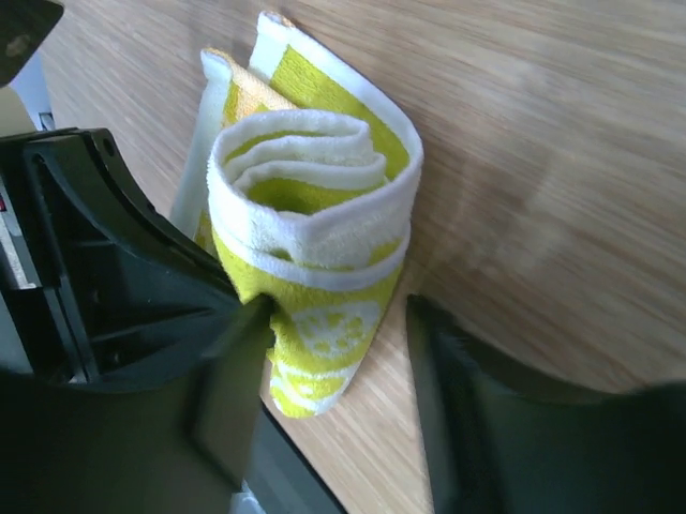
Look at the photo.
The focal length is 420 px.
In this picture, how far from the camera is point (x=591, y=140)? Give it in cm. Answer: 9.6 centimetres
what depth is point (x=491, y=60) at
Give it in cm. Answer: 10.7 centimetres
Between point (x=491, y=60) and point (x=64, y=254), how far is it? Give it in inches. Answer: 6.1 inches
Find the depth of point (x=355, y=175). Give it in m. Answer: 0.124 metres
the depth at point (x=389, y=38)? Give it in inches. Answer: 5.0 inches
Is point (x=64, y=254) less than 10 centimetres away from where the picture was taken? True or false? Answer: false
